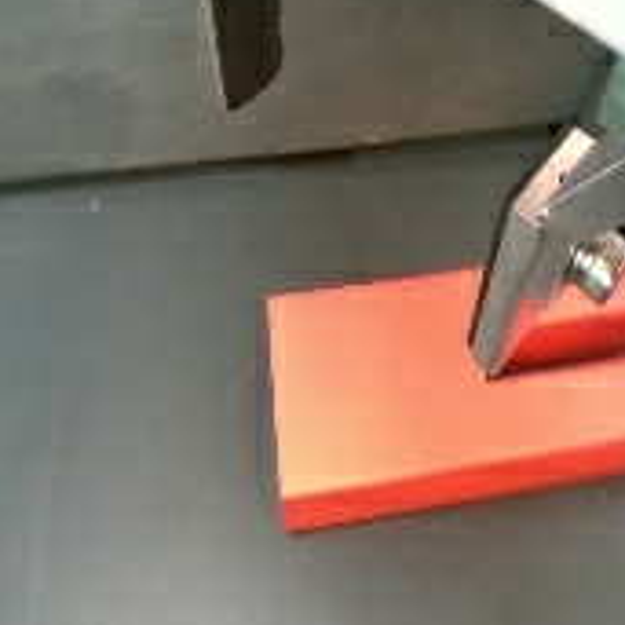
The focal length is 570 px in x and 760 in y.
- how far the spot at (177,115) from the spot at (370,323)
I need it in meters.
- Just about 0.130 metres.
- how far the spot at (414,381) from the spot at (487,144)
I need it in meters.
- Just about 0.137 metres.
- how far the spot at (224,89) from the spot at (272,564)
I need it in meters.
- Just about 0.119 metres.
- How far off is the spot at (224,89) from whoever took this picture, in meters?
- Its depth is about 0.154 metres.
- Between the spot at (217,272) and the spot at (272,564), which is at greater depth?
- The spot at (217,272) is more distant.
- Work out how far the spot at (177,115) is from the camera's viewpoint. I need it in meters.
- It's roughly 0.276 metres from the lens.
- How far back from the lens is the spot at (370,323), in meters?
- Looks like 0.214 metres.
